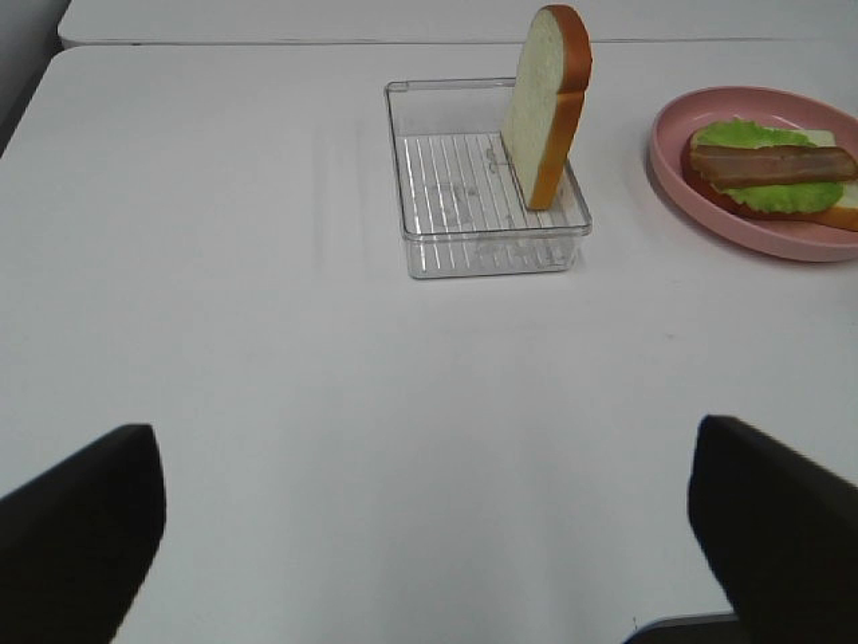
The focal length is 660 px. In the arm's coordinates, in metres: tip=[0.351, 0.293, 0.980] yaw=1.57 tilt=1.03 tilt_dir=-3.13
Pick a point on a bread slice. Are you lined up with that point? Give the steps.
Bread slice: pixel (553, 74)
Spot straight below the gripper: below the picture
Gap right in the picture ≈ 0.091 m
Gap up in the picture ≈ 0.358 m
Picture right, in the arm's axes = (cos(yaw), sin(yaw)) = (cos(1.57), sin(1.57)) = (0.001, 1.000)
Picture up, in the arm's axes = (-sin(yaw), cos(yaw)) = (-1.000, 0.001)
Move = gap right * picture right + gap up * picture up = 0.091 * (0.001, 1.000) + 0.358 * (-1.000, 0.001) = (-0.358, 0.091) m
Goal = tip + move = (0.351, 0.293) + (-0.358, 0.091) = (-0.007, 0.384) m
Length of the move = sqrt((-0.358)^2 + 0.091^2) = 0.369 m
Lined up (within 0.02 m)? 0.369 >= 0.02, so no
